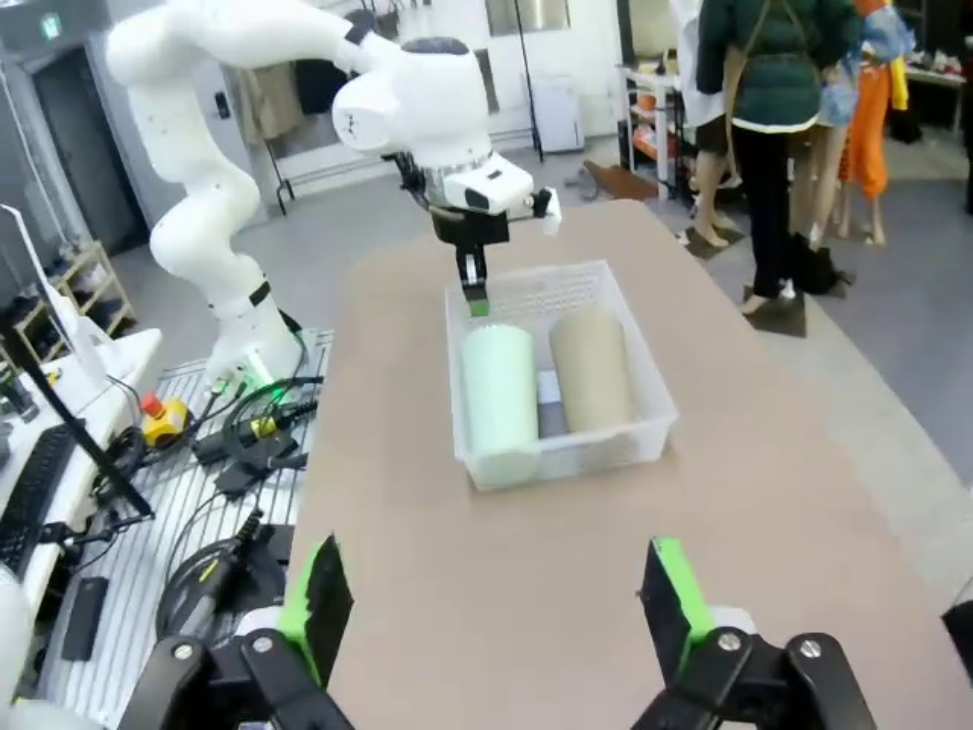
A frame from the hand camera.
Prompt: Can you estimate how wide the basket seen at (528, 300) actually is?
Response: 21.4 cm.

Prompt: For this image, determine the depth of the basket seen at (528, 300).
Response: 72.7 cm.

